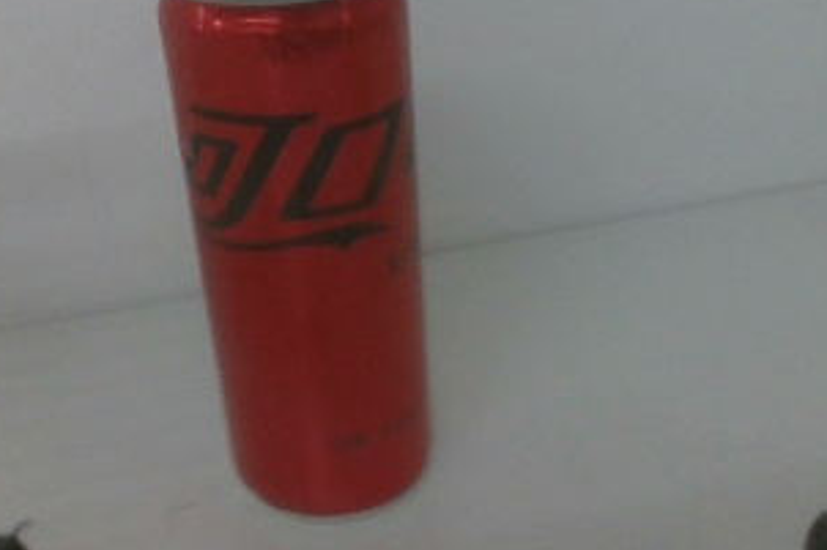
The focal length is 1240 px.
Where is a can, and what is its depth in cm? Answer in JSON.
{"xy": [299, 217], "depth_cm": 27.2}
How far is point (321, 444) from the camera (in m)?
0.319
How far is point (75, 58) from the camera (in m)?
0.401
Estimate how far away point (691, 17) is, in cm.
44.3
